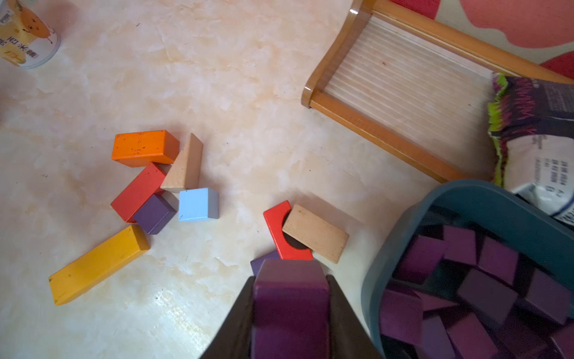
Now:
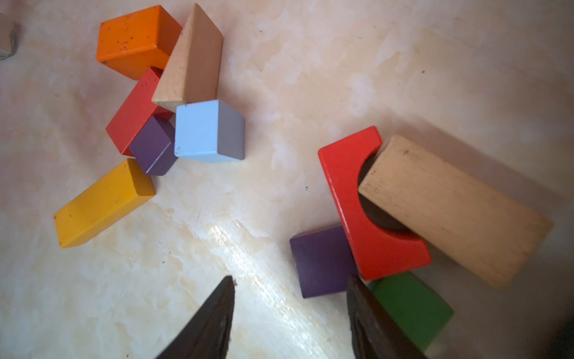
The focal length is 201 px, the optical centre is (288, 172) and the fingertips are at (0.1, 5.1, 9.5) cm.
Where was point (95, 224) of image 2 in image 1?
[96, 279]
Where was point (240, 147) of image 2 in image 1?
[216, 211]
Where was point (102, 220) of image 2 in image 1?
[103, 274]
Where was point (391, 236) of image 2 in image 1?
[297, 249]
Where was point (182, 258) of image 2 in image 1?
[173, 292]
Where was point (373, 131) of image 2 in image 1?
[287, 202]
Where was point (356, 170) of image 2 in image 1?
[281, 220]
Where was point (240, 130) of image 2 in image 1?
[217, 201]
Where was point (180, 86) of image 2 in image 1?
[182, 179]
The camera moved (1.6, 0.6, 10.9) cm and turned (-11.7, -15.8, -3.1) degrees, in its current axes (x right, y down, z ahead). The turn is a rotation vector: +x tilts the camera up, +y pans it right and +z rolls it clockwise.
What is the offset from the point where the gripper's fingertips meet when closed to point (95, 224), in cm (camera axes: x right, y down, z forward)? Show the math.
Same point in image 1: (96, 279)
Lens distortion: small
With the camera's turn undone = (96, 279) rotated by (11.7, 15.8, 3.1) degrees = (187, 211)
Shift in x = 187 - 95 = 92 px
Pixels from centre = 187 - 288 = -101 px
Depth = (focal length × move right - pixels from centre × move ahead) / shift = (201 × 1.6 - (-101) × 10.9) / 92 = (321.6 - (-1100.9)) / 92 = 1422.5 / 92 = 15.5 cm
Right of the camera ≈ -14.9 cm
Down from the camera ≈ 3.7 cm
Offset = (right, down, depth) - fingertips = (-14.9, 3.7, 15.5) - (0.1, 5.1, 9.5) = (-15.0, -1.4, 6.0) cm
Between the fingers? no
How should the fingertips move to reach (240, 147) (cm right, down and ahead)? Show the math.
Same point in image 1: (216, 211)
Lens distortion: small
With the camera's turn undone = (216, 211) rotated by (11.7, 15.8, 3.1) degrees = (274, 166)
Shift in x = 274 - 240 = 34 px
Pixels from centre = 274 - 288 = -14 px
Depth = (focal length × move right - pixels from centre × move ahead) / shift = (201 × 1.6 - (-14) × 10.9) / 34 = (321.6 - (-152.6)) / 34 = 474.2 / 34 = 13.9 cm
Right of the camera ≈ -3.4 cm
Down from the camera ≈ -1.6 cm
Offset = (right, down, depth) - fingertips = (-3.4, -1.6, 13.9) - (0.1, 5.1, 9.5) = (-3.5, -6.7, 4.4) cm
Between the fingers? no
